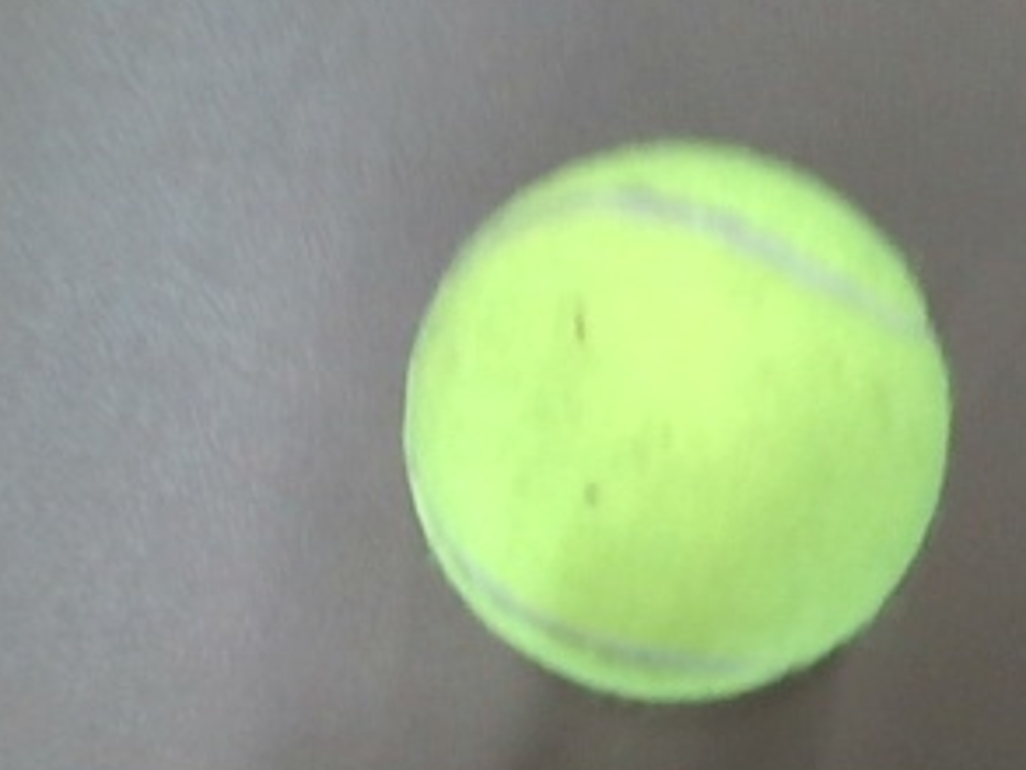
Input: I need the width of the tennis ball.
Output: 6.0 centimetres
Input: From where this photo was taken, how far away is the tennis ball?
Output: 13.7 centimetres
